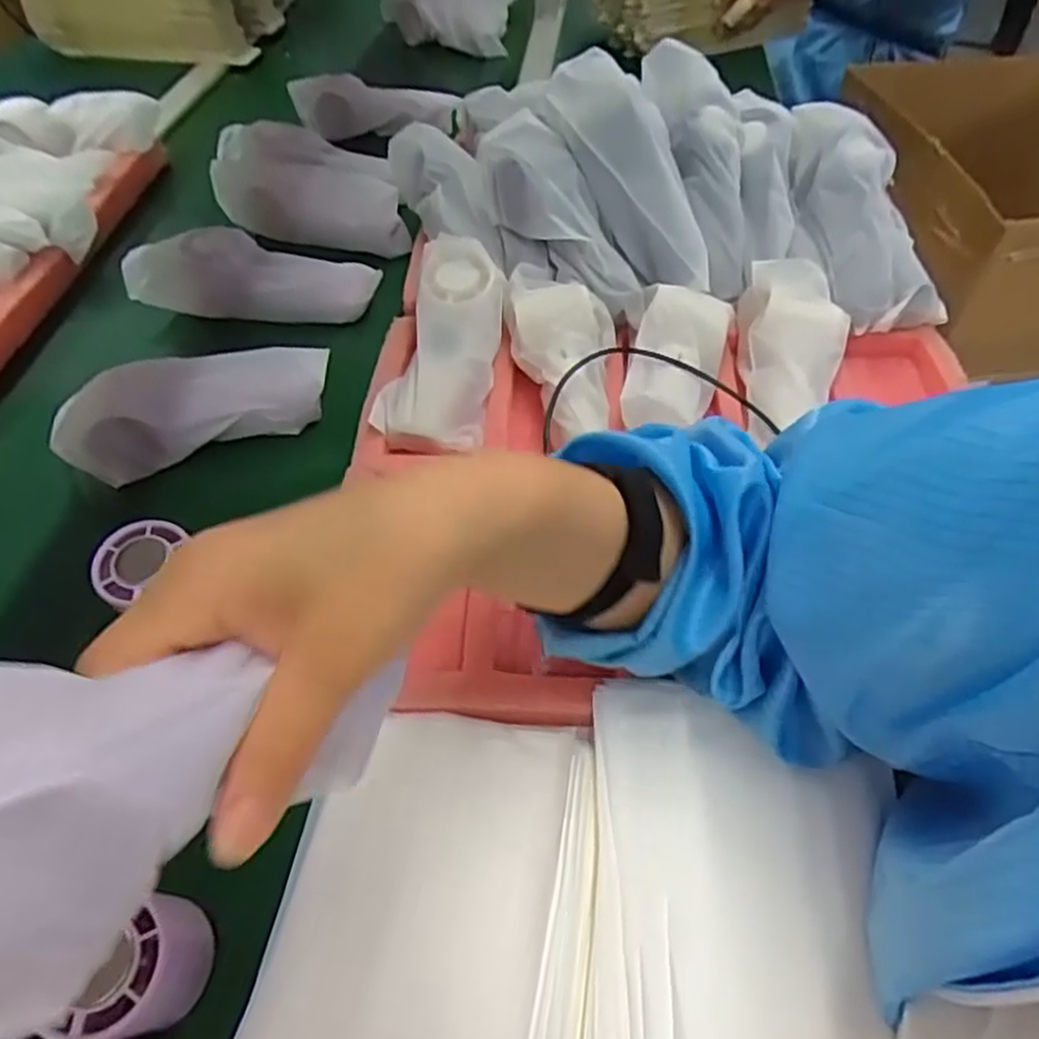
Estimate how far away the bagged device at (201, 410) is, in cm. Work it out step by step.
Edge pixels: (49, 444), (328, 363)
Actual span ≈ 20.7 cm
Span in pixels = √((328 − 49)² + (444 − 363)²) = 291 px
Focal length ≈ 730 px
Depth = focal length × actual span / span in pixels = 730 × 20.7 / 291 = 51.9 cm
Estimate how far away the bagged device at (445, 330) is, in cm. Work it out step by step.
Edge pixels: (460, 237), (422, 451)
Actual span ≈ 15.3 cm
Span in pixels = √((460 − 422)² + (451 − 237)²) = 217 px
Depth = focal length × actual span / span in pixels = 730 × 15.3 / 217 = 51.5 cm
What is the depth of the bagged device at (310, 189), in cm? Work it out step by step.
Edge pixels: (210, 166), (398, 206)
Actual span ≈ 19.1 cm
Span in pixels = √((398 − 210)² + (206 − 166)²) = 192 px
Depth = focal length × actual span / span in pixels = 730 × 19.1 / 192 = 72.6 cm
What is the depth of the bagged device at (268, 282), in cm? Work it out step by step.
Edge pixels: (121, 266), (379, 284)
Actual span ≈ 21.7 cm
Span in pixels = √((379 − 121)² + (284 − 266)²) = 259 px
Depth = focal length × actual span / span in pixels = 730 × 21.7 / 259 = 61.2 cm
